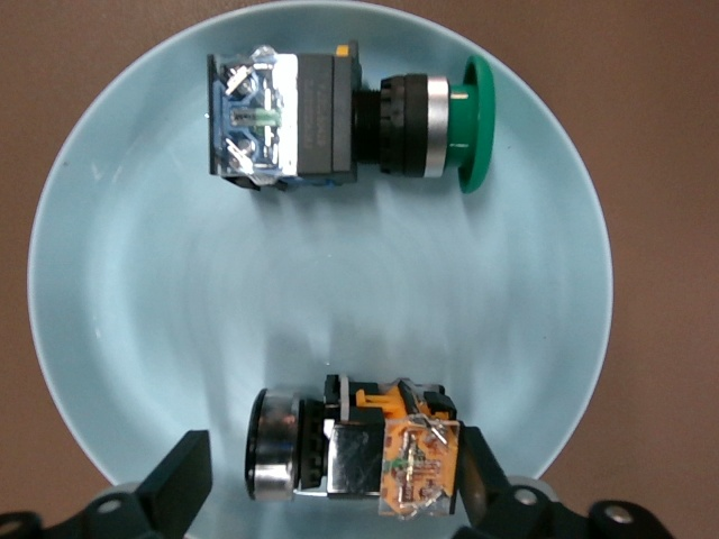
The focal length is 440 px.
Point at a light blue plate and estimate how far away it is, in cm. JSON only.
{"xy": [146, 303], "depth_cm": 15.4}
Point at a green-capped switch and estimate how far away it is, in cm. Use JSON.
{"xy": [338, 119], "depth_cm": 11.8}
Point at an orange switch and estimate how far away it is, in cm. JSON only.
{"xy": [354, 454], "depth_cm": 13.5}
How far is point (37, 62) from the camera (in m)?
0.144
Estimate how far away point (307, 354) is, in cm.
15.8
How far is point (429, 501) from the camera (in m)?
0.140
